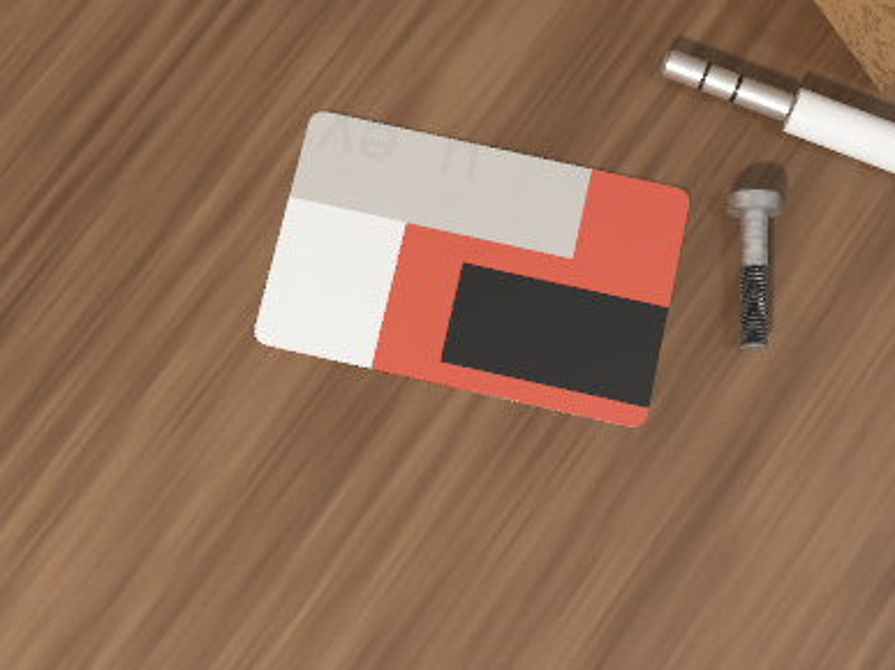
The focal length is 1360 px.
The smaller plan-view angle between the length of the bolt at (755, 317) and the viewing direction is 5 degrees.
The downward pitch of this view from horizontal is 80 degrees.
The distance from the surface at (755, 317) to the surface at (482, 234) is 6 cm.
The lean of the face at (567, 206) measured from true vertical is 90 degrees.
